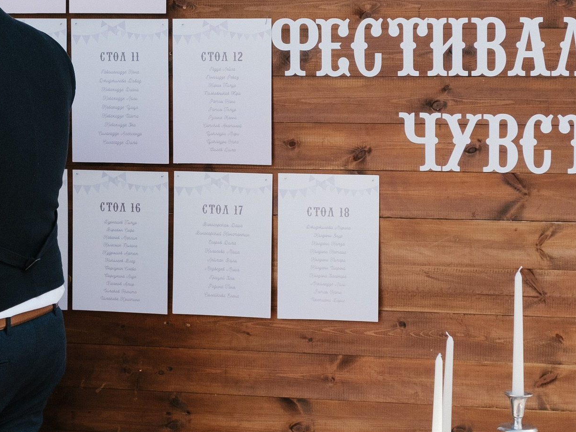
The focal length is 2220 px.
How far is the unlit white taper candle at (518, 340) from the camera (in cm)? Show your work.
Edge pixels: (518, 270), (518, 396)
Physical span ≈ 23.1 cm
Span in the image = 396 − 270 = 126 px
Depth = focal length × physical span / span in the image = 2220 × 23.1 / 126 = 407.0 cm
